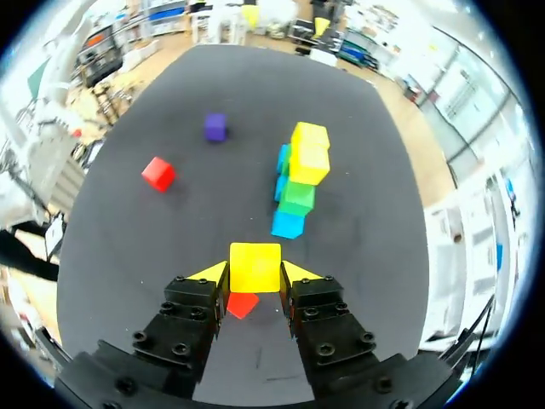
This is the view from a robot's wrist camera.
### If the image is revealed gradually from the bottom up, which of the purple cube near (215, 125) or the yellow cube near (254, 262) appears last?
the purple cube

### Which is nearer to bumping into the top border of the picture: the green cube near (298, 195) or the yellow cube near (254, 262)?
the green cube

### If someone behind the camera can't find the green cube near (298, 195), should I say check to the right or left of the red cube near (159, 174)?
right

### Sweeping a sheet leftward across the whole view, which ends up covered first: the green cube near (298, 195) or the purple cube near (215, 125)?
the green cube

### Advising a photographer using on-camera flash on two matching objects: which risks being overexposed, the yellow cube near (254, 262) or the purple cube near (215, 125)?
the yellow cube

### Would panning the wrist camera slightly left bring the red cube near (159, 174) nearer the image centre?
yes

